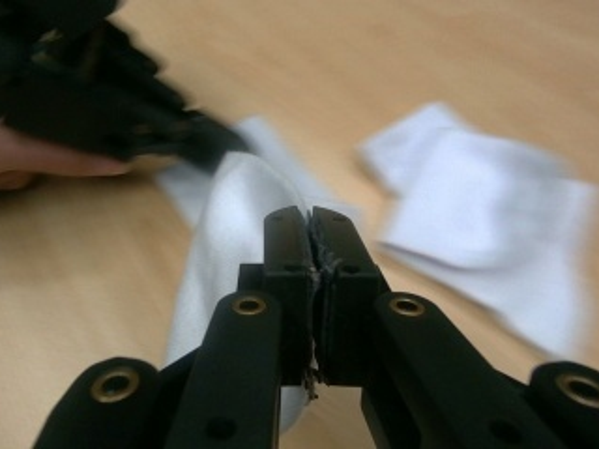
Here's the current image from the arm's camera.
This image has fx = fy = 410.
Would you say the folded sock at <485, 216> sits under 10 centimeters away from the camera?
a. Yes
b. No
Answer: b
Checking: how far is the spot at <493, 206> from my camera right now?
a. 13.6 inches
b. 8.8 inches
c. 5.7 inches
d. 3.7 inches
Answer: b
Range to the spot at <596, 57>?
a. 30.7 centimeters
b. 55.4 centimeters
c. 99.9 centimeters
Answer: a
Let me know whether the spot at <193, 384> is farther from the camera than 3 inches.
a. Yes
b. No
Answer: b
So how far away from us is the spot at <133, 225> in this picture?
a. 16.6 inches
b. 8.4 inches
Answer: b
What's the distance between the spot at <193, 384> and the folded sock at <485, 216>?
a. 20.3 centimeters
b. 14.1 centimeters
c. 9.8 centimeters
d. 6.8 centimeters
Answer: a
